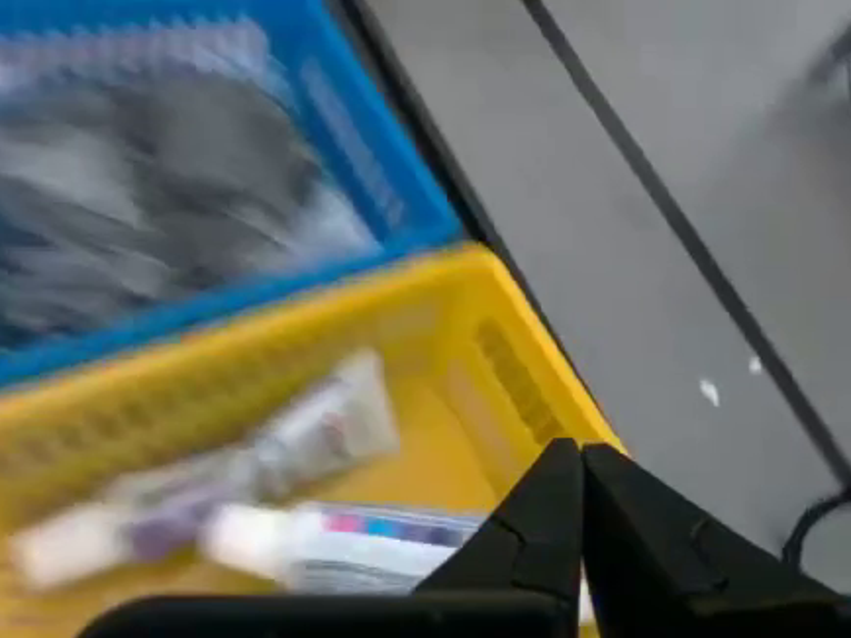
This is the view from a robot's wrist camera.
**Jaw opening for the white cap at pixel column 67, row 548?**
0.017 m.

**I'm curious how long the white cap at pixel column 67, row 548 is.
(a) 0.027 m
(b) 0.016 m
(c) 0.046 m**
a

